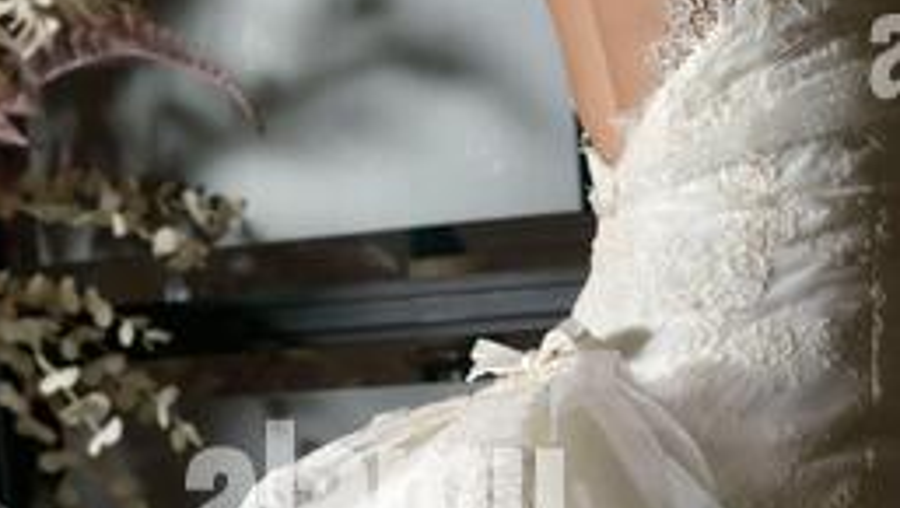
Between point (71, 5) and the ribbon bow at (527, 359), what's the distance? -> 0.77 m
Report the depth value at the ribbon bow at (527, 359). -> 1.96 m
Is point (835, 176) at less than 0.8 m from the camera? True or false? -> false
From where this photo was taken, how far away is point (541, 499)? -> 1.83 m
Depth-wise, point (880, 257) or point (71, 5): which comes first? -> point (880, 257)
